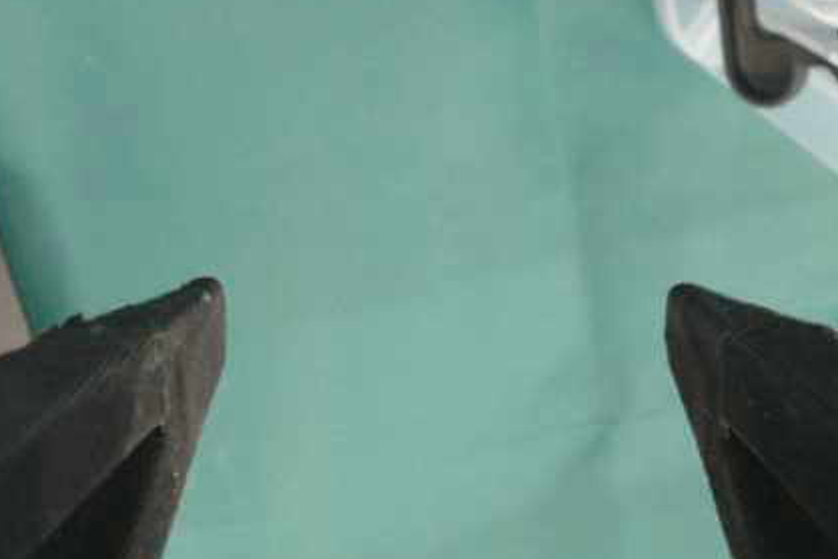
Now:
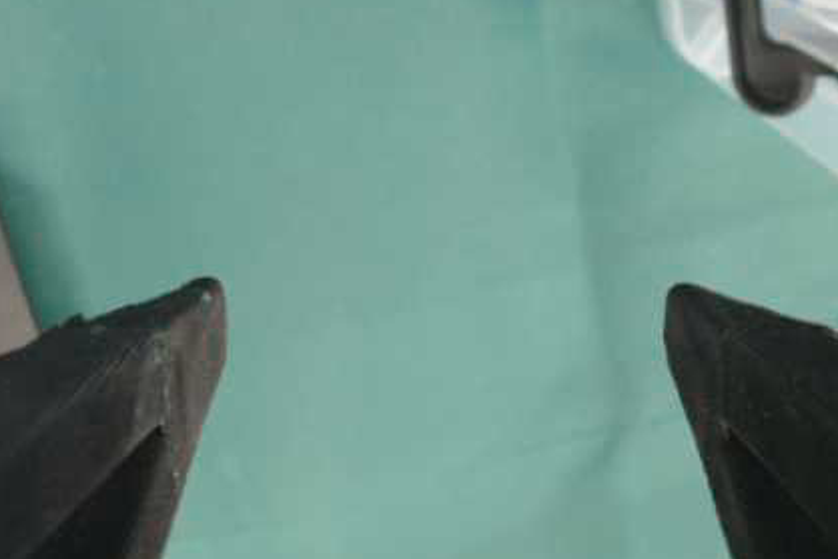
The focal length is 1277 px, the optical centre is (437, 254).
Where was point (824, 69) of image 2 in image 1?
[817, 59]
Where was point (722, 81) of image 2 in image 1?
[715, 70]
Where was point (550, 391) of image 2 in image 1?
[542, 384]
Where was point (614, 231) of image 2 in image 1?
[607, 223]
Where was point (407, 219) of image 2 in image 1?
[399, 209]
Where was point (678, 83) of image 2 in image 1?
[673, 73]
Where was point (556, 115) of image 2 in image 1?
[549, 105]
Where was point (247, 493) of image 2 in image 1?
[237, 485]
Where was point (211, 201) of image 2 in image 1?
[201, 190]
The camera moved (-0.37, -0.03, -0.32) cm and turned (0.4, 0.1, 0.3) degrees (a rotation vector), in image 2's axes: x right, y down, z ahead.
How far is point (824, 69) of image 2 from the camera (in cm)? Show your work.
In image 1: (817, 59)
Lens distortion: small
Corrected for the turn = (817, 59) rotated by (-0.4, -0.1, -0.3) degrees = (813, 66)
Shift in x = 813 - 824 = -11 px
Pixels from centre = 813 - 437 = 376 px
Depth = (focal length × move right - pixels from centre × move ahead) / shift = (1277 × (-0.37) - 376 × (-0.32)) / (-11) = (-472.49 - (-120.32)) / (-11) = -352.17 / (-11) = 32.0 cm
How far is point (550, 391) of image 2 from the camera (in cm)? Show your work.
In image 1: (542, 384)
Lens distortion: small
Corrected for the turn = (542, 384) rotated by (-0.4, -0.1, -0.3) degrees = (541, 392)
Shift in x = 541 - 550 = -9 px, too small to triangulate
Depth by eye ≈ 47.7 cm
